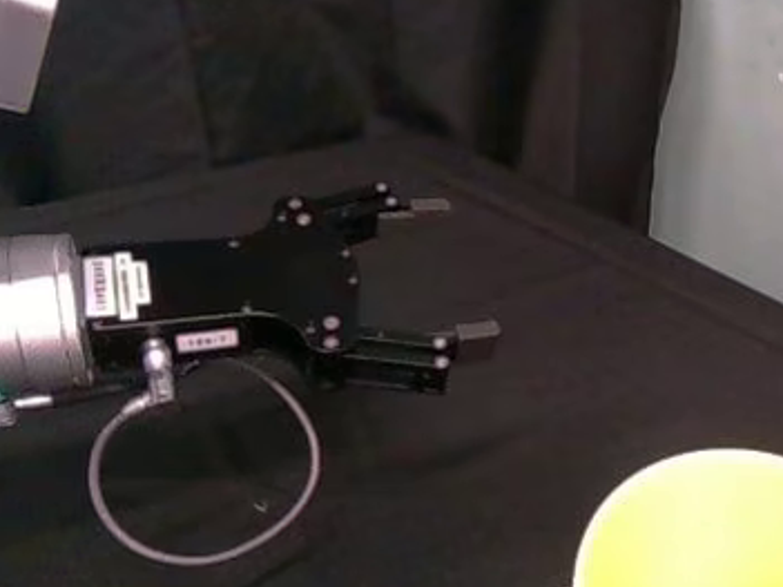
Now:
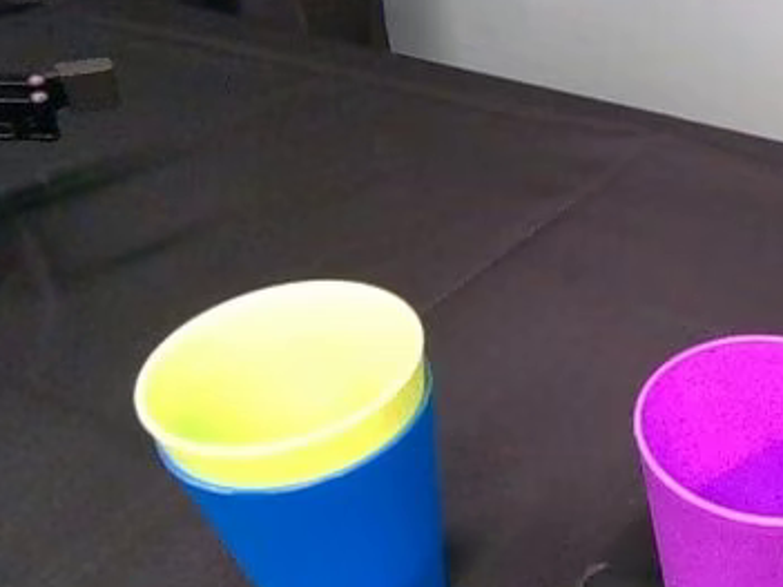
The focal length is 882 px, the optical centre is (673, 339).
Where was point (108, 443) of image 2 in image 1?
out of view
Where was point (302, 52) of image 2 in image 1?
[588, 233]
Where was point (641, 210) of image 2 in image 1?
out of view
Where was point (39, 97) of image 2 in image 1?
[442, 362]
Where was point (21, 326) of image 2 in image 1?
[353, 526]
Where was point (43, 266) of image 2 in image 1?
[370, 456]
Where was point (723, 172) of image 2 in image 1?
out of view
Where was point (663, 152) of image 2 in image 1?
out of view
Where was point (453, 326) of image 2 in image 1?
out of view
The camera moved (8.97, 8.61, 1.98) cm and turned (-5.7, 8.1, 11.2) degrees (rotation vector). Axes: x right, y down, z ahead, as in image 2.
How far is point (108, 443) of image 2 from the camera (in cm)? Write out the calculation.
Match in image 1: out of view, so can't triangulate
Estimated depth ≈ 31.5 cm
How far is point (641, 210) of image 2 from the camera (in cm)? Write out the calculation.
Match in image 1: out of view, so can't triangulate
Estimated depth ≈ 45.2 cm
